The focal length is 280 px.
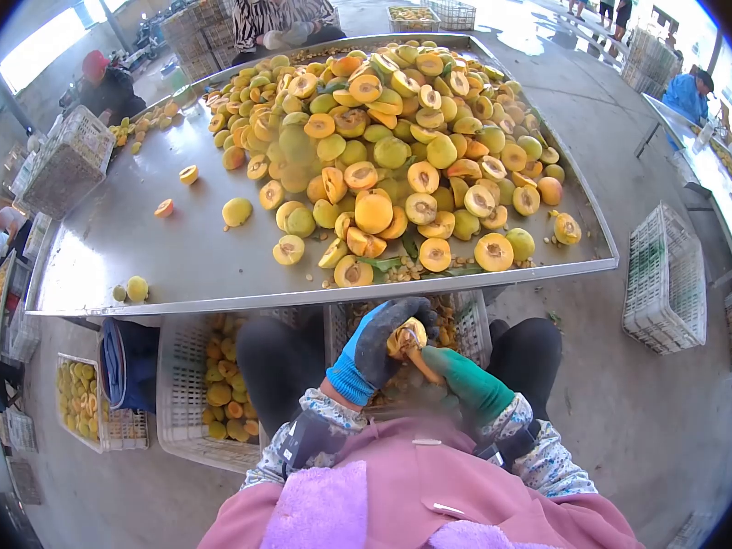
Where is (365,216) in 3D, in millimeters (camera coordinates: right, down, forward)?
(0, -102, 492)

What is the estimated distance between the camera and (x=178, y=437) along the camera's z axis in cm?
60.0

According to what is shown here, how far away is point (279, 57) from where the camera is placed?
2.366ft

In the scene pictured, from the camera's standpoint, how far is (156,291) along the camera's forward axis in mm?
543

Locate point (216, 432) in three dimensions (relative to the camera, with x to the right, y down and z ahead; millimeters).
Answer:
(-484, 511, 715)

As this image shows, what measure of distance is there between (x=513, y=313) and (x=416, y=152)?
61.1 cm

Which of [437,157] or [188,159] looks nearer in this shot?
[437,157]

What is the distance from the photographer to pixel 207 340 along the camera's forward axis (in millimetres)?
820

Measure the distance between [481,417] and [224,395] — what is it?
0.76m

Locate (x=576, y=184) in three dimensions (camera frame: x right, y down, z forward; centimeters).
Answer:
(49.5, -21.2, 50.4)

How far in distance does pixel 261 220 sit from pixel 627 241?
143.7cm

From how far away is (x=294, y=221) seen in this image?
0.52 meters

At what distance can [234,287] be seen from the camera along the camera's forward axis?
20.67 inches

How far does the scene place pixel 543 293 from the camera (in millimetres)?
838

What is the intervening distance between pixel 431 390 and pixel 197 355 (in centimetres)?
75.7

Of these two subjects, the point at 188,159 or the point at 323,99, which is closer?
the point at 323,99

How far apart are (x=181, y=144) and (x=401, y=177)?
85.7cm

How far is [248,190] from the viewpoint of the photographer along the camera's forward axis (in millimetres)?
632

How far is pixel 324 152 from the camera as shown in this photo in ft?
1.65

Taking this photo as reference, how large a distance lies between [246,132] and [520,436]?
80.4cm
